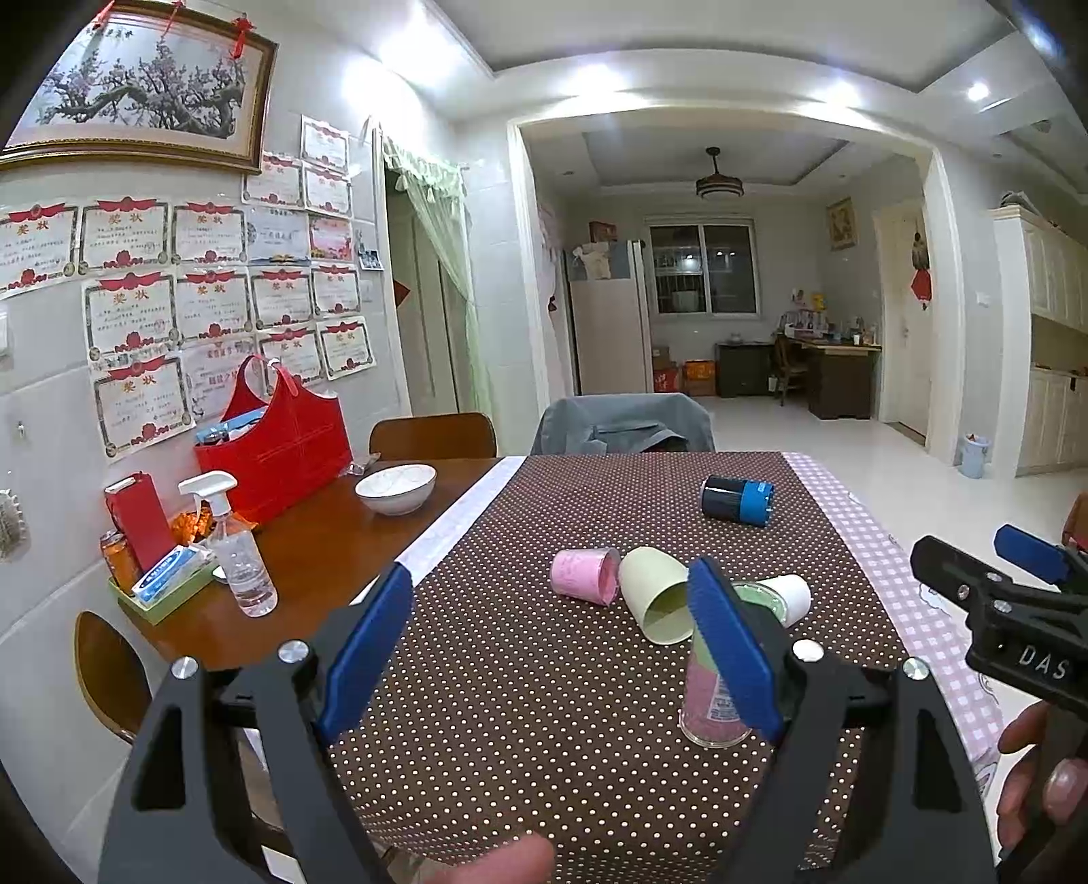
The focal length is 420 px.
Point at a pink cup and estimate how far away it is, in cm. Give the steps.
Location: (587, 575)
Endpoints: (583, 599), (586, 549)
Apparent span = sqrt((586 - 583)**2 + (599 - 549)**2) = 50 px
True span ~ 5.8 cm
Depth = focal length * true span / apparent span = 420 * 5.8 / 50 = 48.7 cm
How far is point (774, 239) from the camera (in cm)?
408.3
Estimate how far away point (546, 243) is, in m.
2.969
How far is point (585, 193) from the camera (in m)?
4.208
